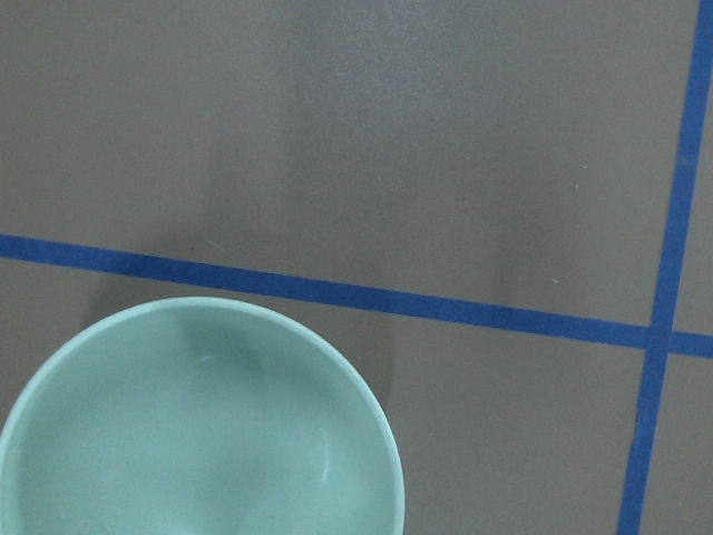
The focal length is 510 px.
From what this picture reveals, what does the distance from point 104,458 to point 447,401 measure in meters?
0.140

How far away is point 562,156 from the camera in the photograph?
0.223 metres

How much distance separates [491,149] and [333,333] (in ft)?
0.344

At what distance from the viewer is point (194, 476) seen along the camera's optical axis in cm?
21.1

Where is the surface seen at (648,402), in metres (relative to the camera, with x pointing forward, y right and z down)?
(0.224, 0.128, 0.060)

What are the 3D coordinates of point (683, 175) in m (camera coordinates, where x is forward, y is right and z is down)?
(0.224, 0.143, -0.039)

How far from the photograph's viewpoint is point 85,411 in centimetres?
18.9

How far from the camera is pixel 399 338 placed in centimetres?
22.2

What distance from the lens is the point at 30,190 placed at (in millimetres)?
219

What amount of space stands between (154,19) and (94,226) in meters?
0.092

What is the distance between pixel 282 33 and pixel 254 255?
0.096 meters

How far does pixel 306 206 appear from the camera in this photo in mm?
221

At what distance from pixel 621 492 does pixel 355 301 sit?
0.143m

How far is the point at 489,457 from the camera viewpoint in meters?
0.223

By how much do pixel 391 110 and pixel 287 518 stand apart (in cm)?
17.6

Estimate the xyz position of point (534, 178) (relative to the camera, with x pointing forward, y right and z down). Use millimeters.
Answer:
(223, 77, -38)

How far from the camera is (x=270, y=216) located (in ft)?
0.726

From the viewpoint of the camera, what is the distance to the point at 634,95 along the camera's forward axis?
0.733ft
